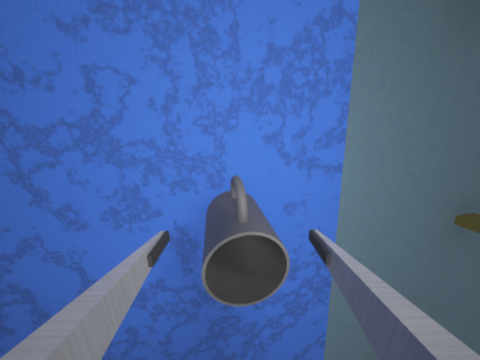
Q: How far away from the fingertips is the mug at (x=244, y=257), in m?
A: Around 0.141 m
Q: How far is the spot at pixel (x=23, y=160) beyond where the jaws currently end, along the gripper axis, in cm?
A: Around 11.0 cm
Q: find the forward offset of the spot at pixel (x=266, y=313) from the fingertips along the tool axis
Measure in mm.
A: Around 152 mm
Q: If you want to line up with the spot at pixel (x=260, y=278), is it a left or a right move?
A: Right
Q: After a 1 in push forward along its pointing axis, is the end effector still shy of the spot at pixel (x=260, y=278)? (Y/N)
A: Y
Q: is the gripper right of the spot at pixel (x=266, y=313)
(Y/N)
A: N
